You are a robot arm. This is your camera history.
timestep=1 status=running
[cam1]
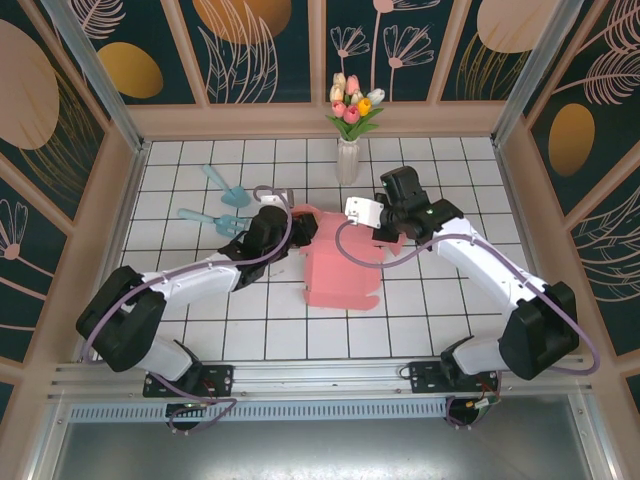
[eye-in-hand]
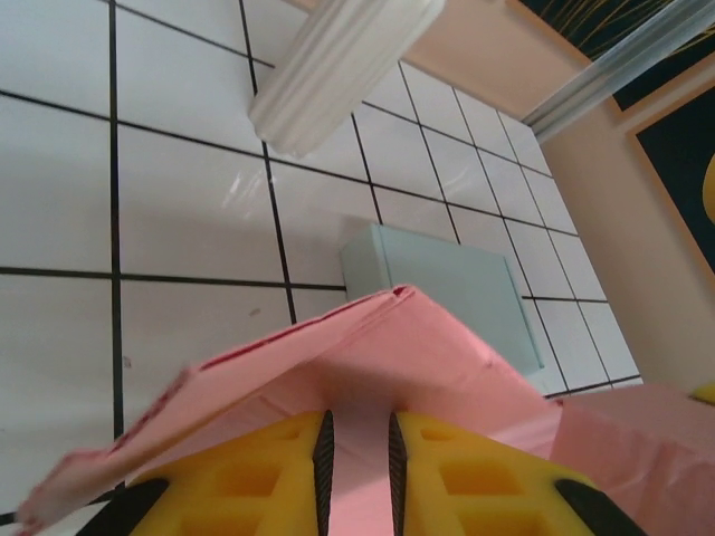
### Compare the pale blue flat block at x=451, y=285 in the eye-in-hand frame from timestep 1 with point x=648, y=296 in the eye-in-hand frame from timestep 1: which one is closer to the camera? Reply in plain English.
Depth-wise, of the pale blue flat block at x=451, y=285 in the eye-in-hand frame from timestep 1 and point x=648, y=296 in the eye-in-hand frame from timestep 1, the nearer is the pale blue flat block at x=451, y=285 in the eye-in-hand frame from timestep 1.

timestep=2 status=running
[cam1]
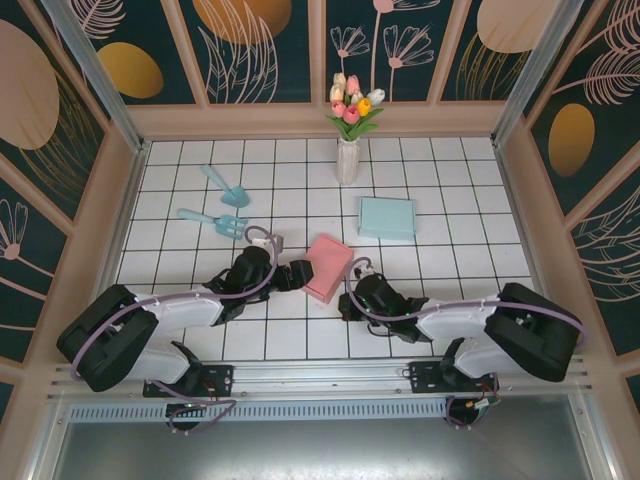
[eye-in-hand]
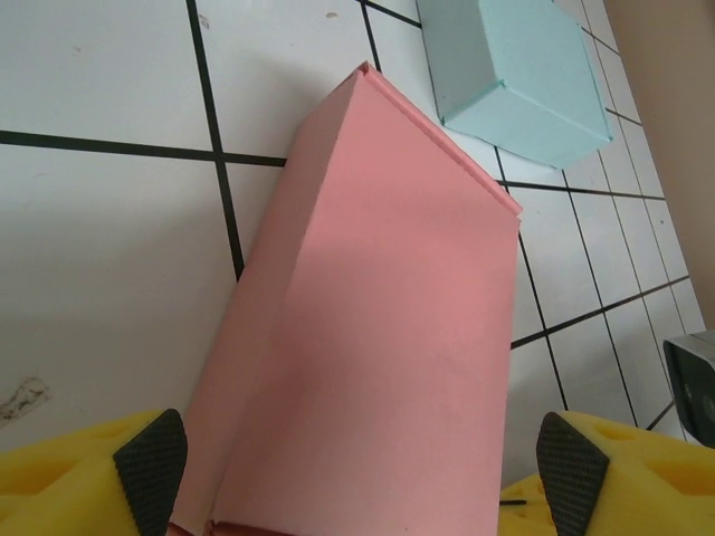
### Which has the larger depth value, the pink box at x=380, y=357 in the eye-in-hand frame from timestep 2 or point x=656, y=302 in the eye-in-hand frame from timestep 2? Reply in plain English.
Of the pink box at x=380, y=357 in the eye-in-hand frame from timestep 2 and point x=656, y=302 in the eye-in-hand frame from timestep 2, the one with the larger depth is point x=656, y=302 in the eye-in-hand frame from timestep 2.

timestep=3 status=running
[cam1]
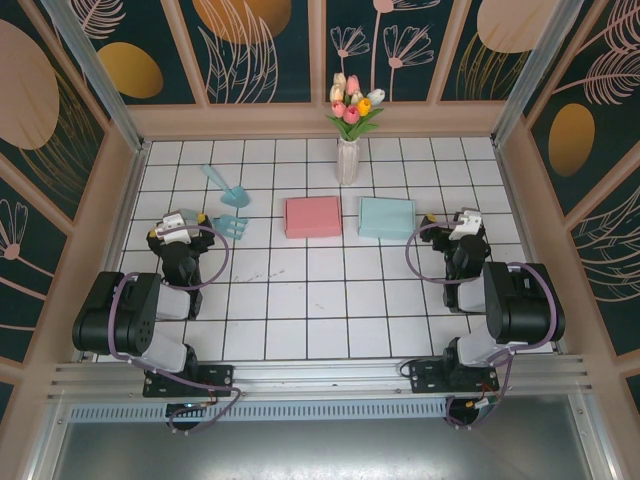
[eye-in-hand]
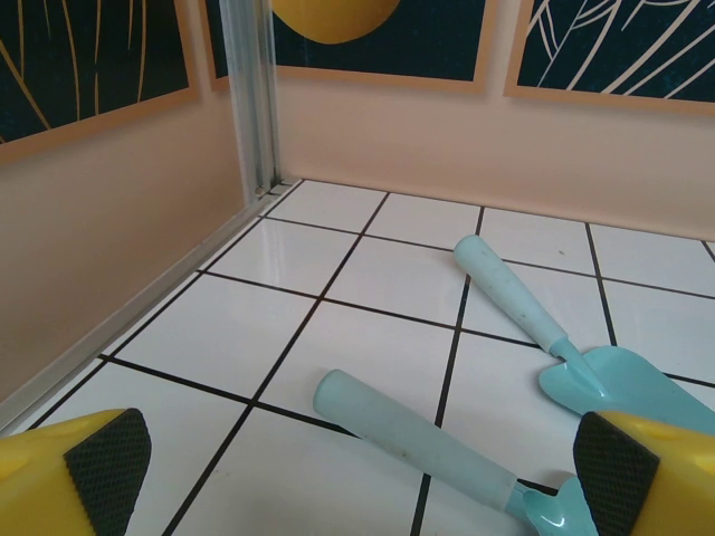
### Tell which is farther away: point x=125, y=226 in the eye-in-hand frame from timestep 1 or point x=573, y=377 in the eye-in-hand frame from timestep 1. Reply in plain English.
Measured from the camera, the farther of point x=125, y=226 in the eye-in-hand frame from timestep 1 and point x=573, y=377 in the eye-in-hand frame from timestep 1 is point x=573, y=377 in the eye-in-hand frame from timestep 1.

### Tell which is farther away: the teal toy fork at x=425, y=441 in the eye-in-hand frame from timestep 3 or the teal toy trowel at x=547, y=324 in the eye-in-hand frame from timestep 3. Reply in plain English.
Checking the teal toy fork at x=425, y=441 in the eye-in-hand frame from timestep 3 against the teal toy trowel at x=547, y=324 in the eye-in-hand frame from timestep 3, the farther from the camera turns out to be the teal toy trowel.

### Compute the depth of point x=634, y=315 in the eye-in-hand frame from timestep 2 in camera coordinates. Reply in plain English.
The camera is separated from point x=634, y=315 in the eye-in-hand frame from timestep 2 by 0.385 metres.

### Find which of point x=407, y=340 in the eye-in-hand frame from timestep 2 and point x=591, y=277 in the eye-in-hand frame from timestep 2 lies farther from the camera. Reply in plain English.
In terms of distance to the camera, between point x=407, y=340 in the eye-in-hand frame from timestep 2 and point x=591, y=277 in the eye-in-hand frame from timestep 2 the larger belongs to point x=591, y=277 in the eye-in-hand frame from timestep 2.

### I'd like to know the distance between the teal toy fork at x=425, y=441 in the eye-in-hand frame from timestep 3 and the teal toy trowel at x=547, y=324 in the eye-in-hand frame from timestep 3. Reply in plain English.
The distance of the teal toy fork at x=425, y=441 in the eye-in-hand frame from timestep 3 from the teal toy trowel at x=547, y=324 in the eye-in-hand frame from timestep 3 is about 0.125 metres.

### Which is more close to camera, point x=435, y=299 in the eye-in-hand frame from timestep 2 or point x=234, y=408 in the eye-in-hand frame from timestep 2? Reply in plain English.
From the camera's viewpoint, the closer of point x=435, y=299 in the eye-in-hand frame from timestep 2 and point x=234, y=408 in the eye-in-hand frame from timestep 2 is point x=234, y=408 in the eye-in-hand frame from timestep 2.

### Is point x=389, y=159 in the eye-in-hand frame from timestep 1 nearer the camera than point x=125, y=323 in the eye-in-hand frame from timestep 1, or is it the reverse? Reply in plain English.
Of point x=389, y=159 in the eye-in-hand frame from timestep 1 and point x=125, y=323 in the eye-in-hand frame from timestep 1, the lower depth value goes to point x=125, y=323 in the eye-in-hand frame from timestep 1.

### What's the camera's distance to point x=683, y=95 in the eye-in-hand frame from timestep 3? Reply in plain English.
As far as I can tell, point x=683, y=95 in the eye-in-hand frame from timestep 3 is 0.385 metres from the camera.

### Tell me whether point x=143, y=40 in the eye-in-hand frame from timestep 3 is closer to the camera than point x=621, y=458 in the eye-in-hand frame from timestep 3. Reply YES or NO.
NO

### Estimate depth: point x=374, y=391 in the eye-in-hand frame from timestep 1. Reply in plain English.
The distance from the camera to point x=374, y=391 in the eye-in-hand frame from timestep 1 comes out to 0.096 metres.

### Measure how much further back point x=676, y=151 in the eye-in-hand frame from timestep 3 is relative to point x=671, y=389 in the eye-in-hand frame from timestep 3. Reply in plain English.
Depth-wise, point x=676, y=151 in the eye-in-hand frame from timestep 3 exceeds point x=671, y=389 in the eye-in-hand frame from timestep 3 by 0.166 metres.

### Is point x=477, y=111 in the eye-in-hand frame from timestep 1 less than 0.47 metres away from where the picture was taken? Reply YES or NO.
NO

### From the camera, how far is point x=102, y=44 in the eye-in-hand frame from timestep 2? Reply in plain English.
The distance between the lens and point x=102, y=44 in the eye-in-hand frame from timestep 2 is 0.141 metres.

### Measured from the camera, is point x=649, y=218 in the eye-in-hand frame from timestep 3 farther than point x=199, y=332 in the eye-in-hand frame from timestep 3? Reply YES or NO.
YES

